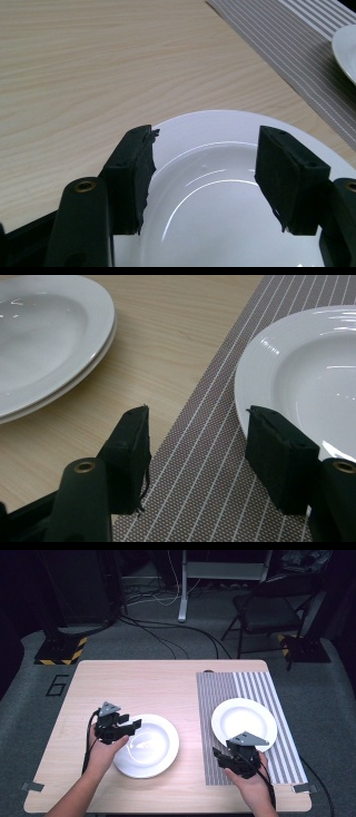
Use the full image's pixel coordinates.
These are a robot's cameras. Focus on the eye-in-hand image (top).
camera-to-white plate near column 216, row 205 distance: 7.2 in
the mat near column 306, row 61 depth from viewpoint: 13.3 in
distance from camera to the surface at column 182, row 165: 7.0 in
sensor-to-surface at column 89, row 13 distance: 12.7 in
farther object (the surface at column 294, row 236 | the surface at column 105, row 190): The surface at column 294, row 236
the surface at column 45, row 79 z-depth: 9.6 in
depth reading for the surface at column 78, row 146: 8.2 in
the surface at column 319, row 41 z distance from camera: 14.9 in
